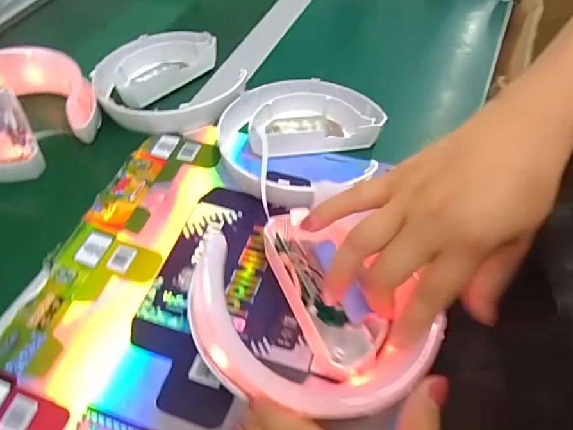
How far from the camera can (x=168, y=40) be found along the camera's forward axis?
545 millimetres

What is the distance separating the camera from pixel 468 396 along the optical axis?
0.280 meters

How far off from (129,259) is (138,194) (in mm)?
72

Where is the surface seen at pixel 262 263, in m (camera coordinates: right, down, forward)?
(-0.020, 0.040, 0.373)

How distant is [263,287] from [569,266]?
207mm

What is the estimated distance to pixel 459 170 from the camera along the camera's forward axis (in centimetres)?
26.7

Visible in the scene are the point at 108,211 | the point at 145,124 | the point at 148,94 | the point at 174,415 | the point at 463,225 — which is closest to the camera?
the point at 463,225

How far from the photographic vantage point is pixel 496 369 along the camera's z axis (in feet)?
0.906

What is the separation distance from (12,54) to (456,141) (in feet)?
1.466

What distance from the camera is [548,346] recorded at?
254 mm

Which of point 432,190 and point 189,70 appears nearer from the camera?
point 432,190

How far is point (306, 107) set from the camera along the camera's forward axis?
0.475m

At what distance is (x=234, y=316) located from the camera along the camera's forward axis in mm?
339

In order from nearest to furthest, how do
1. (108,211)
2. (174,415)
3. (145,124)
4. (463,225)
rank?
(463,225)
(174,415)
(108,211)
(145,124)

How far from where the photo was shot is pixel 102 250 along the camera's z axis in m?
0.369

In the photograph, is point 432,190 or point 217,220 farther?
point 217,220

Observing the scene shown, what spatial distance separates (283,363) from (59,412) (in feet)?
0.502

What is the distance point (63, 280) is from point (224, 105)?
0.237m

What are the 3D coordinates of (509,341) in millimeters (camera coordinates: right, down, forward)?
(132, 76, 278)

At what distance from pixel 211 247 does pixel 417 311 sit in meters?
0.128

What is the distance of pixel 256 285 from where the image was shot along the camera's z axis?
0.360m

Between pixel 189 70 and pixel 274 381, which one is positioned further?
pixel 189 70

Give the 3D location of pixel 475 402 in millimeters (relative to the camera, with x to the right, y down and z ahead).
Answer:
(112, 112, 275)
